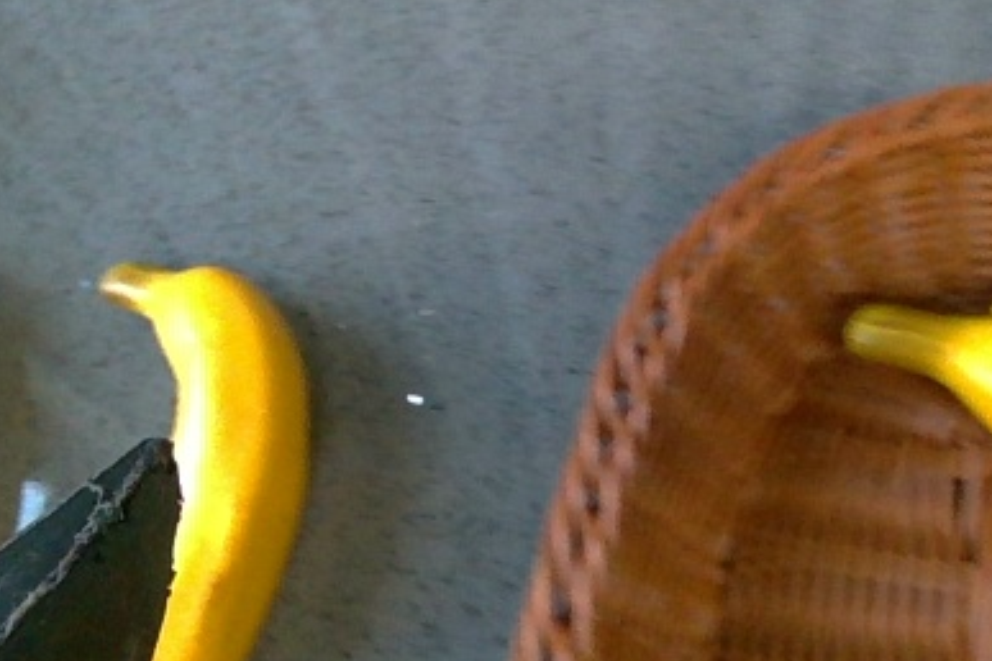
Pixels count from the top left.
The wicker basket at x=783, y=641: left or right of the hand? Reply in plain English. To line up with the wicker basket at x=783, y=641, the gripper must shift right.
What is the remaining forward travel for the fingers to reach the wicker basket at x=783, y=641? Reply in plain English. The axial distance from the jaws to the wicker basket at x=783, y=641 is 10 centimetres.
